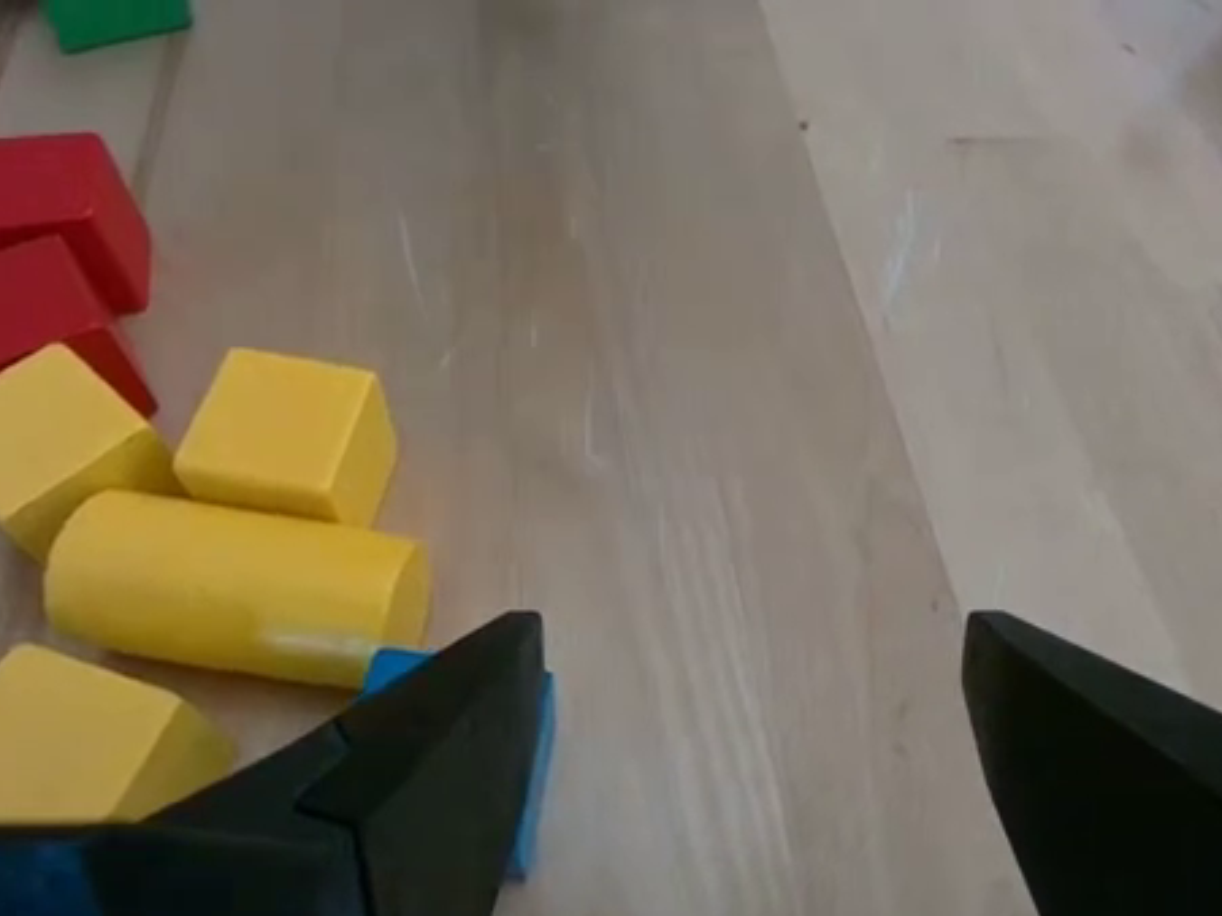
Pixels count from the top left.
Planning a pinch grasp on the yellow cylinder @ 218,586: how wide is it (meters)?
0.028 meters.

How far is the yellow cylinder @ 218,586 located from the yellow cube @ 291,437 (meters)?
0.030 meters.

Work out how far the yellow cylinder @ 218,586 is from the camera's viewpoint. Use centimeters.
15.4 centimeters.

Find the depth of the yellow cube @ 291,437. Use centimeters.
16.6 centimeters.

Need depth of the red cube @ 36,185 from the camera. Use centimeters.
19.3 centimeters.

